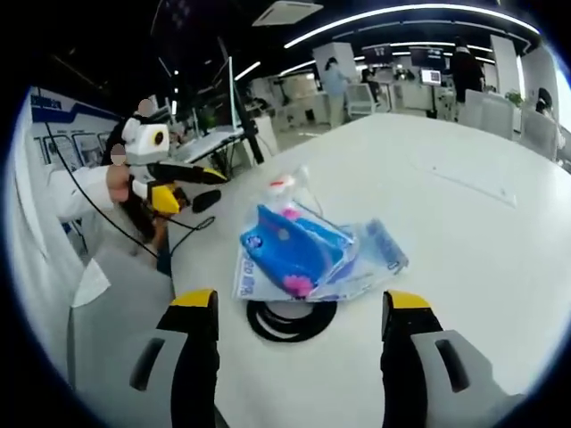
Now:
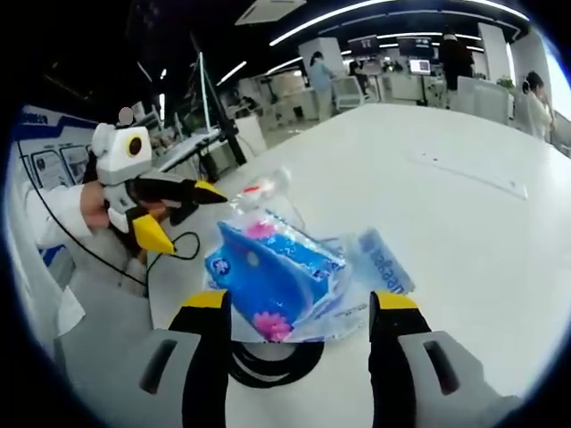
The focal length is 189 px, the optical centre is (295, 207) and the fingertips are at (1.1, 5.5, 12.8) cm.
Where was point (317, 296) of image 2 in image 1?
[335, 262]
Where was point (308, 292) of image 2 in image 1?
[329, 259]
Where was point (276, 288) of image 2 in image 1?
[302, 257]
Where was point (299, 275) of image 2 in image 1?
[323, 247]
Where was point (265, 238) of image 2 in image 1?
[293, 220]
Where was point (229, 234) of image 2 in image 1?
[266, 214]
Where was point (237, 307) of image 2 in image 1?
[267, 272]
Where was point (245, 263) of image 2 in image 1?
[276, 238]
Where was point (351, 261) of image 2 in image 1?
[359, 241]
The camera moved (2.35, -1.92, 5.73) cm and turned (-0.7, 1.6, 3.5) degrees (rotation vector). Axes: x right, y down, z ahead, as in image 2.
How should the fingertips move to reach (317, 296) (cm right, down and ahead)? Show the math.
Same point in image 1: (335, 262)
Lens distortion: too large to triangulate
Depth: about 13.8 cm
Right of the camera: about 1.7 cm
Down from the camera: about 7.1 cm
From the fingertips = (right, down, depth) - fingertips = (1.7, 7.1, 13.8) - (1.1, 5.5, 12.8) = (0.6, 1.6, 1.0) cm
Would closing now pinch that exact spot? maybe
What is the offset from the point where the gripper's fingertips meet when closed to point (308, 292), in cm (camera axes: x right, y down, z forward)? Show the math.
Same point in image 1: (329, 259)
Lens distortion: too large to triangulate
Depth: about 14.3 cm
Right of the camera: about 1.0 cm
Down from the camera: about 6.9 cm
From the fingertips = (right, down, depth) - fingertips = (1.0, 6.9, 14.3) - (1.1, 5.5, 12.8) = (-0.1, 1.4, 1.5) cm
Would closing now pinch that exact spot? no
